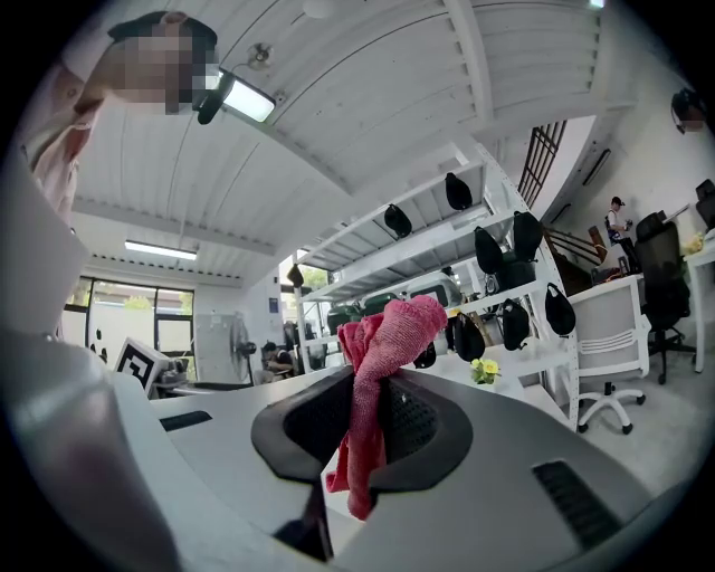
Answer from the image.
Question: Of the pink cloth at <374, 369> and the point at <306, 183>, is the latter farther from the camera? Answer yes or no.
Answer: yes

Question: Is the point at <299, 331> less than 300 cm out from the lens? Answer yes or no.
Answer: yes

Question: please estimate depth for the point at <323, 226>
In centimeters, please.
Answer: The depth of the point at <323, 226> is 245 cm.

Question: How far from the camera would you say the point at <231, 222> is? In centimeters, please.
Answer: In camera coordinates, the point at <231, 222> has a depth of 216 cm.

Question: Not the pixel distance, the real one: how far is the point at <306, 183> from the pink cloth at <374, 369>? In centimeters, please.
Answer: The segment joining the point at <306, 183> and the pink cloth at <374, 369> has a length of 241 cm.

